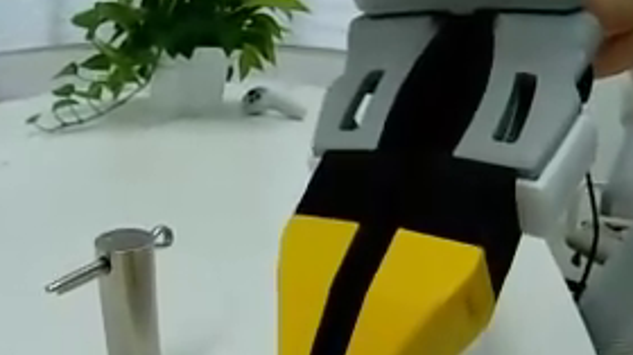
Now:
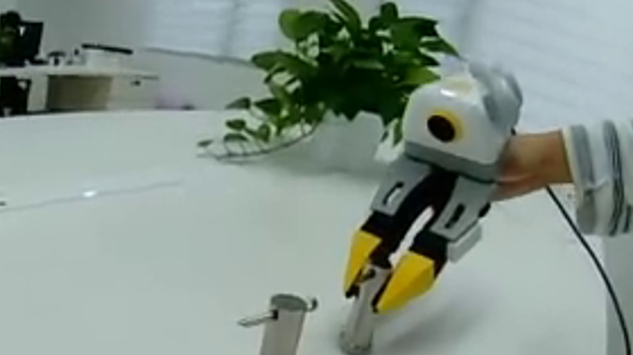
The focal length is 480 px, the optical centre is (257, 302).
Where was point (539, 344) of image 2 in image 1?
hidden
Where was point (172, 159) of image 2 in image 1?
out of view
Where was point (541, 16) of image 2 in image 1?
out of view
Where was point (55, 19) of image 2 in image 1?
out of view
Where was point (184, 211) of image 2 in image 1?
[11, 190]
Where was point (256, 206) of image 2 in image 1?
[96, 167]
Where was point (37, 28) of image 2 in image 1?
out of view
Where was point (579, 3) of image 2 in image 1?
out of view
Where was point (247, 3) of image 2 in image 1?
out of view
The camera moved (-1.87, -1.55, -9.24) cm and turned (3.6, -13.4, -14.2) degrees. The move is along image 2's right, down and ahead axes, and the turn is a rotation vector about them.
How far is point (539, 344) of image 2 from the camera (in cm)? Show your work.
Same point in image 1: hidden, so can't triangulate
Depth ≈ 40.8 cm
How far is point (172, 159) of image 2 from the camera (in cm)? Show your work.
Same point in image 1: out of view, so can't triangulate
Depth ≈ 75.6 cm
